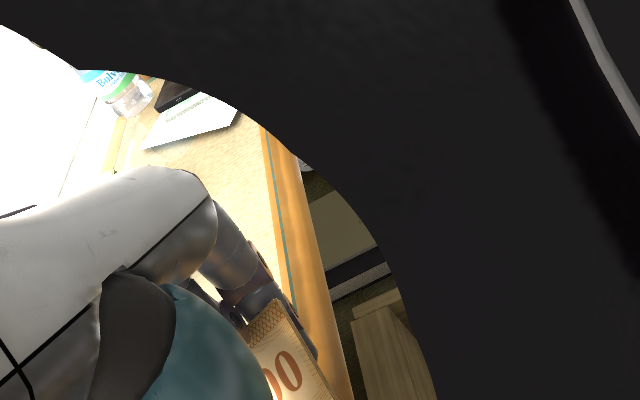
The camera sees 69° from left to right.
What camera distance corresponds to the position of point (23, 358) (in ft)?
0.23

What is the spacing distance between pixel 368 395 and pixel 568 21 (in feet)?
1.53

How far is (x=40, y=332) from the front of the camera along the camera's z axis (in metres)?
0.07

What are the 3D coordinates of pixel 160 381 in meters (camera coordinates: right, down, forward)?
(-0.030, 0.034, 0.088)

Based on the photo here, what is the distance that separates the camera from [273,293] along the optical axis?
0.21 metres

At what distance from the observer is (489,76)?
2.5 centimetres

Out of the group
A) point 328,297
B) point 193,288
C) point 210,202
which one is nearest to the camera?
point 210,202

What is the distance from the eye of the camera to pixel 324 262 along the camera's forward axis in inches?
27.23

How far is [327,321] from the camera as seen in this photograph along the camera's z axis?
0.945 ft

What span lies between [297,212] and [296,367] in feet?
0.60

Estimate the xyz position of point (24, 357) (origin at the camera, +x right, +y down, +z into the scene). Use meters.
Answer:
(-0.044, 0.023, 0.069)

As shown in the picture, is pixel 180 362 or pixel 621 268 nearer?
pixel 621 268

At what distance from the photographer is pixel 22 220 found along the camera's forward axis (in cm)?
8.7

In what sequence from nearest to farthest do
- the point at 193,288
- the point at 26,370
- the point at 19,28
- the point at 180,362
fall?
the point at 19,28, the point at 26,370, the point at 180,362, the point at 193,288

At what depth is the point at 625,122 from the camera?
0.03m

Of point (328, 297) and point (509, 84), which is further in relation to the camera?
point (328, 297)

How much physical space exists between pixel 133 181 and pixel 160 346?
51 mm

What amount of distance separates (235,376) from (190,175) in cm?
7.3

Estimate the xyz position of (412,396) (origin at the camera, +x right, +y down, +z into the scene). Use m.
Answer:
(0.084, 0.178, 0.427)

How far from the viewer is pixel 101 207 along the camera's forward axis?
0.337ft

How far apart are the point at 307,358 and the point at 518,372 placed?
0.577 ft

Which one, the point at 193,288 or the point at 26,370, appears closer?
the point at 26,370

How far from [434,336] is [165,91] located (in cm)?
63.2
